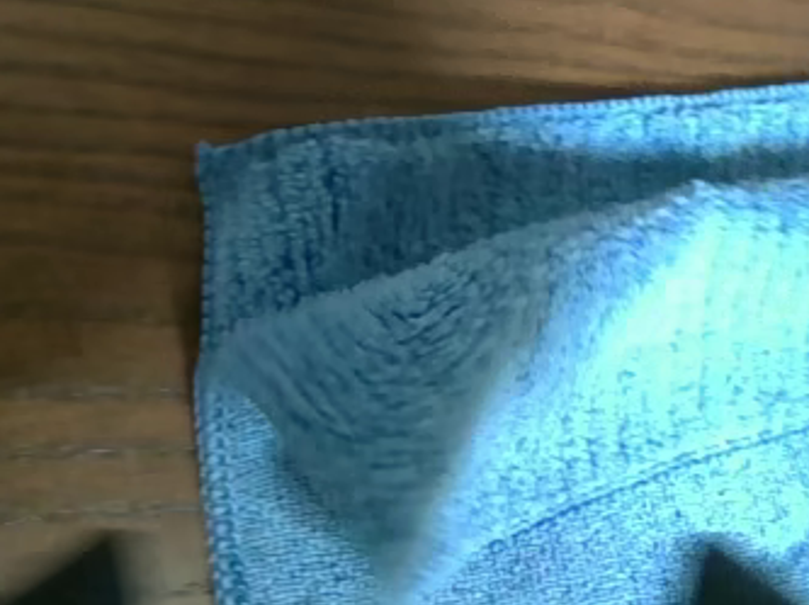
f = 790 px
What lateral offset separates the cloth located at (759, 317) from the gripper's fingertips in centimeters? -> right: 7.5 centimetres
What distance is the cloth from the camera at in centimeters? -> 16.4 centimetres
